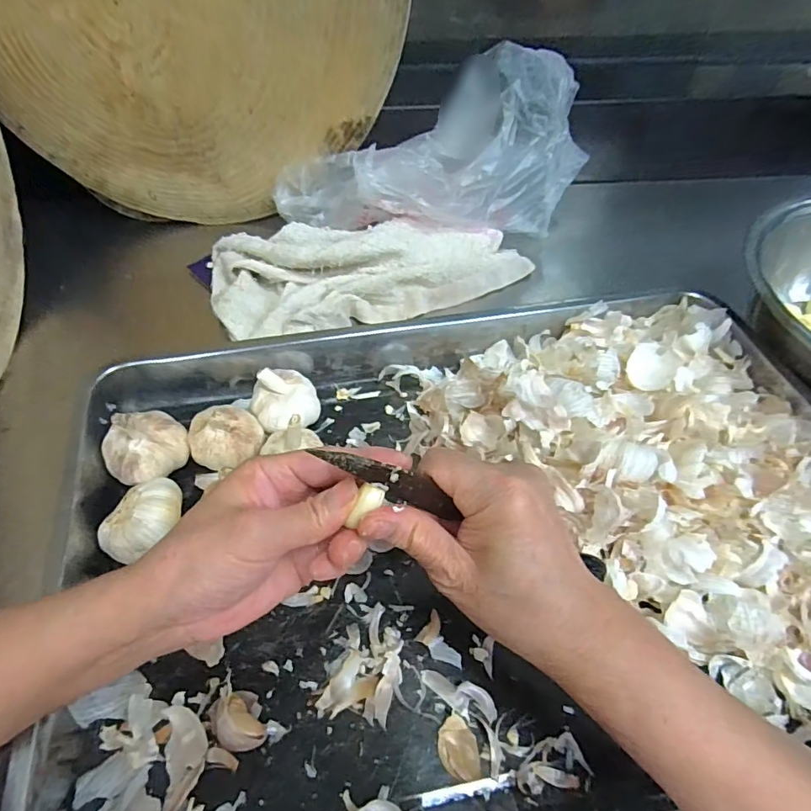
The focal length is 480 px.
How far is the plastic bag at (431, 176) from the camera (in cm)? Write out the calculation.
Edge pixels: (287, 170), (575, 176)
Actual size ≈ 31.6 cm
Size in pixels = √((575 - 287)² + (176 - 170)²) = 288 px
Depth = focal length · actual size / size in pixels = 480 · 31.6 / 288 = 52.7 cm
